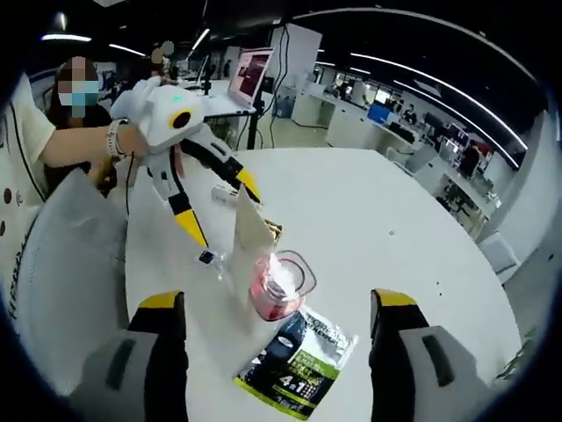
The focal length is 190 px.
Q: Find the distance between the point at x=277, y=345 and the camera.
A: The point at x=277, y=345 is at a depth of 20.4 centimetres.
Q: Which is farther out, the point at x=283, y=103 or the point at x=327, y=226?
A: Depth comparison of the point at x=283, y=103 and the point at x=327, y=226: the farther is the point at x=283, y=103.
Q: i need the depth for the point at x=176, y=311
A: The point at x=176, y=311 appears at a camera distance of 7.6 centimetres.
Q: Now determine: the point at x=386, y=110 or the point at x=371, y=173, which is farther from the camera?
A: Of the two, the point at x=386, y=110 and the point at x=371, y=173, the farther is the point at x=386, y=110.
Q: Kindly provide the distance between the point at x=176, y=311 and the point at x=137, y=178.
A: The point at x=176, y=311 and the point at x=137, y=178 sit about 50.5 centimetres from each other.
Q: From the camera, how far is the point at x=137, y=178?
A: From the viewpoint of this photo, the point at x=137, y=178 is 41.0 centimetres away.
